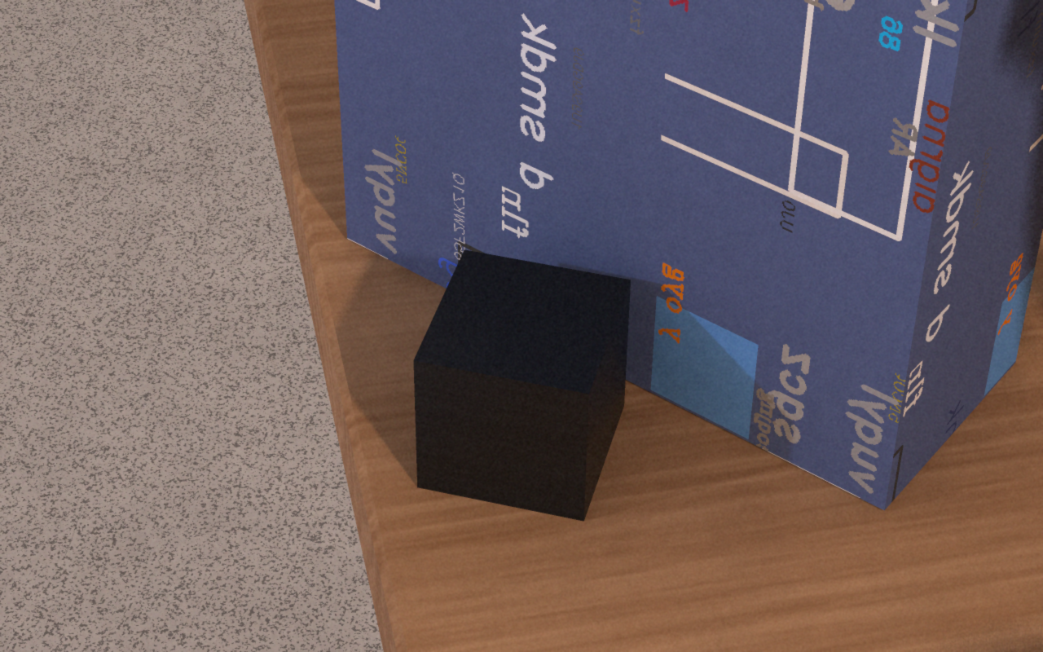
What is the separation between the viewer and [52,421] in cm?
182.5

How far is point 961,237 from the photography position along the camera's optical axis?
1.570ft

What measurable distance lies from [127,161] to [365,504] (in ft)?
5.272

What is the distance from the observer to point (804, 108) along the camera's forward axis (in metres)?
0.464

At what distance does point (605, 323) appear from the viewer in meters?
0.503

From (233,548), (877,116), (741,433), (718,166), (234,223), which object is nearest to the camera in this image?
(877,116)

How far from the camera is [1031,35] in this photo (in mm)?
462

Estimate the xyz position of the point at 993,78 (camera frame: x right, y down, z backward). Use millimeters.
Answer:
(94, -49, -454)

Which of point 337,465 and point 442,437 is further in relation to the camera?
point 337,465

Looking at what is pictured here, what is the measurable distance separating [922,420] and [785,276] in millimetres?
48

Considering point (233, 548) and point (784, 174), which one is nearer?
point (784, 174)

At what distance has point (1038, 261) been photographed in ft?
1.907

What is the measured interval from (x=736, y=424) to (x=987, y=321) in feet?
0.202

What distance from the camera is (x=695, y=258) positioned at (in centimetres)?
50.8

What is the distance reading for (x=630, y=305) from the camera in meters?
0.530

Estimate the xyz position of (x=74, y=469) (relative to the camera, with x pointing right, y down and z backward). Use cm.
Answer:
(-34.8, 11.2, -178.5)

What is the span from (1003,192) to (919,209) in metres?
0.038
